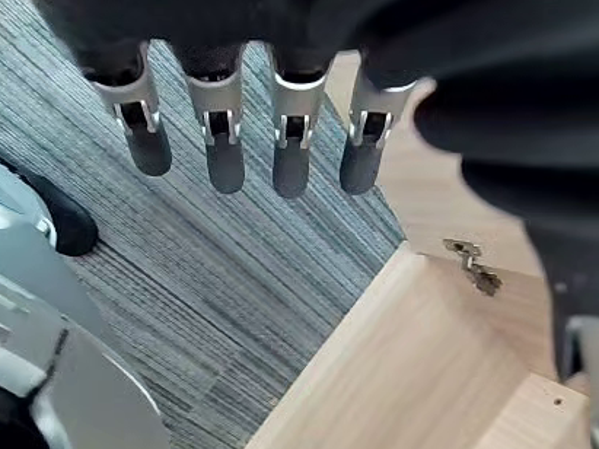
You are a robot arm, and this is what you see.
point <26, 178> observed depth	53 cm.
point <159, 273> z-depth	60 cm.
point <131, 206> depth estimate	58 cm.
